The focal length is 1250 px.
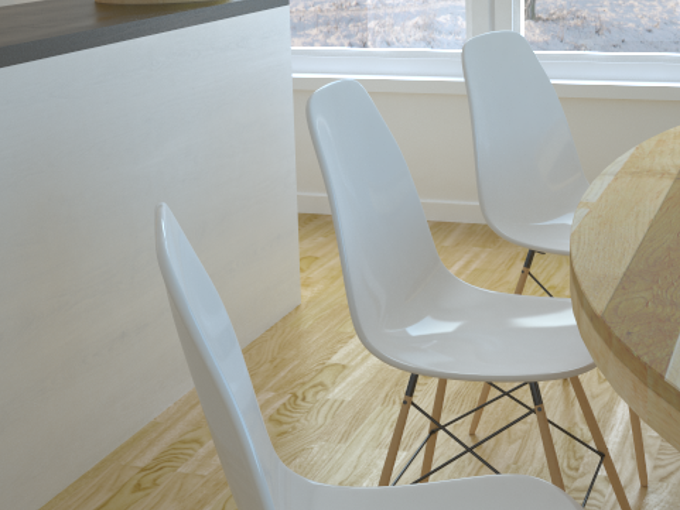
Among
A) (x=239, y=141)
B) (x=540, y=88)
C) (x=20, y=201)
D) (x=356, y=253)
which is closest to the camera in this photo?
(x=356, y=253)

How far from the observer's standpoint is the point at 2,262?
2489 mm

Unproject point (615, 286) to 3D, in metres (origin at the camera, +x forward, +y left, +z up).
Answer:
(1.58, -0.35, -0.04)

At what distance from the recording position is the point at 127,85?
9.34 ft

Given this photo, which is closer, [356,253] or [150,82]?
[356,253]

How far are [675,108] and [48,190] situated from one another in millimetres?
2474

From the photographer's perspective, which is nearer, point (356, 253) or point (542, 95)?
point (356, 253)

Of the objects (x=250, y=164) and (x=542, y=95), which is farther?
(x=250, y=164)

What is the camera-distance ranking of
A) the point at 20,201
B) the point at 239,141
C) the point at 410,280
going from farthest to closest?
the point at 239,141, the point at 20,201, the point at 410,280

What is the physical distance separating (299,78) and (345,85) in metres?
2.57

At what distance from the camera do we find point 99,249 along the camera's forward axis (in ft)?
9.20

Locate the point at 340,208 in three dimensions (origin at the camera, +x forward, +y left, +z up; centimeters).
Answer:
(206, 0, 8)

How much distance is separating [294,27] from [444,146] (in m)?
0.77

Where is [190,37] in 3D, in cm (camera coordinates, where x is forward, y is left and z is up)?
(309, 37, 54)

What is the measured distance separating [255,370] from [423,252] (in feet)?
3.61

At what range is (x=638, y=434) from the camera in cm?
264

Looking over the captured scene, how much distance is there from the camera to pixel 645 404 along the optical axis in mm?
1337

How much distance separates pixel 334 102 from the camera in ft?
7.09

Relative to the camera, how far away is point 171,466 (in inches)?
112

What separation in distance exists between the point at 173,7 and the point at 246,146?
46 centimetres

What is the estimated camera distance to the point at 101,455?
9.49 ft

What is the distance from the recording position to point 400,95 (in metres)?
4.66

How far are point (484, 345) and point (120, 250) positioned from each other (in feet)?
3.37
